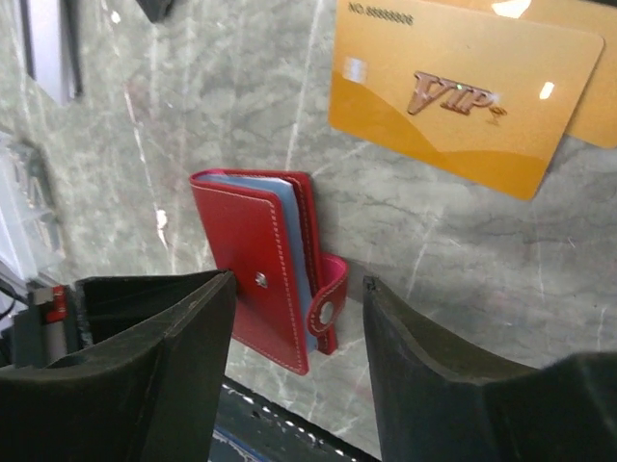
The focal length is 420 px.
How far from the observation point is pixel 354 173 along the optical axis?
182 mm

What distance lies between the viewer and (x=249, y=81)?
198 mm

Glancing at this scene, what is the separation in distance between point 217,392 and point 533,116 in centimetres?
12.6

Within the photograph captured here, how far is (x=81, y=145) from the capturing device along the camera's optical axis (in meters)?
0.328

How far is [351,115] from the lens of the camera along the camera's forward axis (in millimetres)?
169

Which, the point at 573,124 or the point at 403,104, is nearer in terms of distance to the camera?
the point at 573,124

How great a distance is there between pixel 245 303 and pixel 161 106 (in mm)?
126

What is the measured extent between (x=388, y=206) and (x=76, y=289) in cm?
14.8

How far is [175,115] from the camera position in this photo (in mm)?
241

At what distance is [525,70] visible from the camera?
4.85 inches

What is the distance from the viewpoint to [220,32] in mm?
197

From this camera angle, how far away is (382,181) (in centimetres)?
17.4

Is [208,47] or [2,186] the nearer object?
[208,47]

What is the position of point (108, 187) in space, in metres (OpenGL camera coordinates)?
(-0.156, 0.034, -0.327)

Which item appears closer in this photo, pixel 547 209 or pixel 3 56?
pixel 547 209

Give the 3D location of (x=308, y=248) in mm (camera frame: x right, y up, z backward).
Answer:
(0, -9, -203)

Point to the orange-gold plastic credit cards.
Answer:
(465, 87)

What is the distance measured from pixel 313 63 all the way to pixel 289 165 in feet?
0.163
